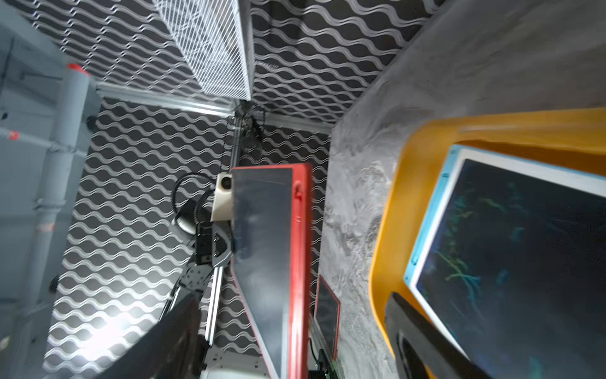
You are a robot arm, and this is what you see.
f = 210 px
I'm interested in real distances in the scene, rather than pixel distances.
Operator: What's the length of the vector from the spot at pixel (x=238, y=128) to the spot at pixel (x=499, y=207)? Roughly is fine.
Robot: Around 33 in, point to point.
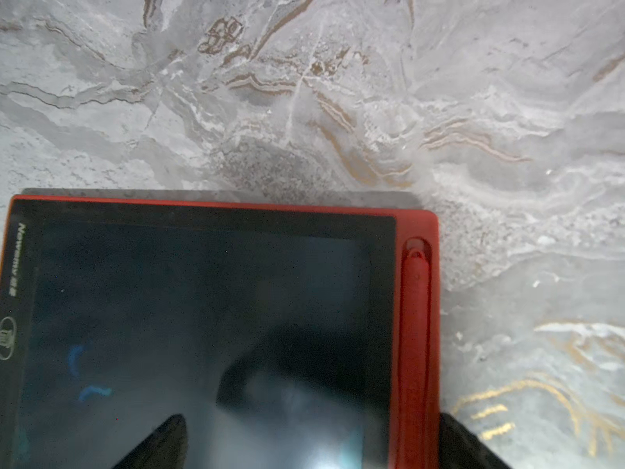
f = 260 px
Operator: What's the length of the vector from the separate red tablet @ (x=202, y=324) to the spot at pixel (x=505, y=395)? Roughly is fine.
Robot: Around 5 in, point to point.
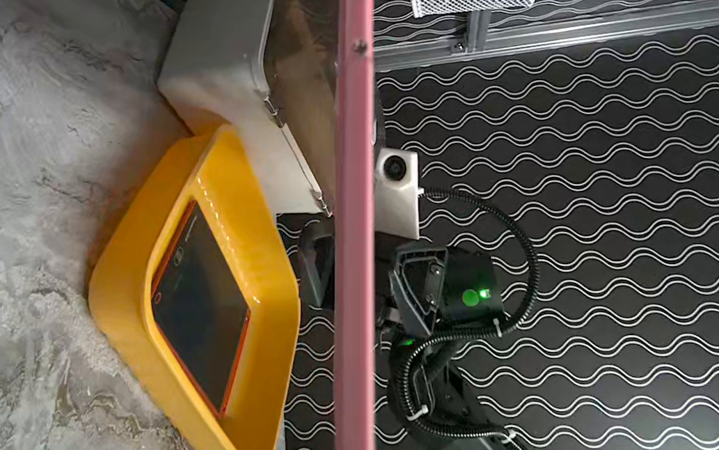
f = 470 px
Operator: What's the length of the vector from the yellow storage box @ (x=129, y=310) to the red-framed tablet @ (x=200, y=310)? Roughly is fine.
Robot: Around 8 in, point to point.
